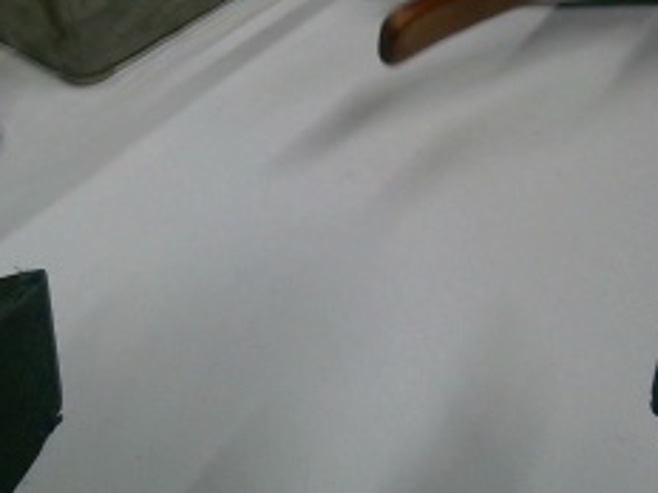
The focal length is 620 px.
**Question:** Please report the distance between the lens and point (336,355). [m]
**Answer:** Depth: 0.151 m.

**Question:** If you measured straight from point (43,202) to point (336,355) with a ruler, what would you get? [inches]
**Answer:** Around 3.7 in, point to point.

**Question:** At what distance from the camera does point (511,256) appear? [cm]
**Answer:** Approximately 18.0 cm.

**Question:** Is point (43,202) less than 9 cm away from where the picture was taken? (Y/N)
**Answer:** N

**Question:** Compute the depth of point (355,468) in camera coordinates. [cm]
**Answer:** I'd say 13.4 cm.

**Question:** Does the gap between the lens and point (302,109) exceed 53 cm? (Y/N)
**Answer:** N

